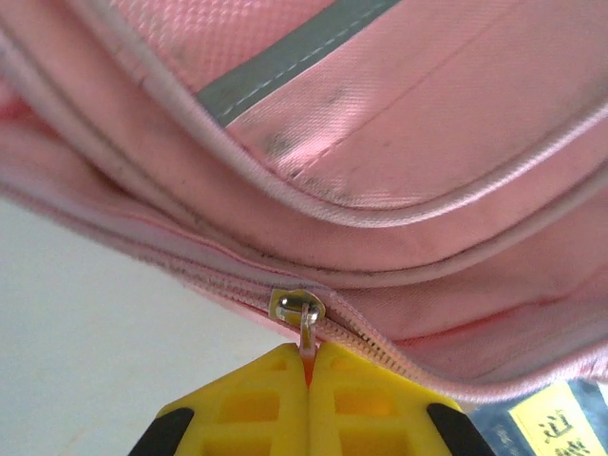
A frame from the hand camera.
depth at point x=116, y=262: 14.4 centimeters
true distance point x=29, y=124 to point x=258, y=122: 6.5 centimeters
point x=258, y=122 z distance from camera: 9.5 centimeters
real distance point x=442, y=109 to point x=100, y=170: 9.9 centimeters
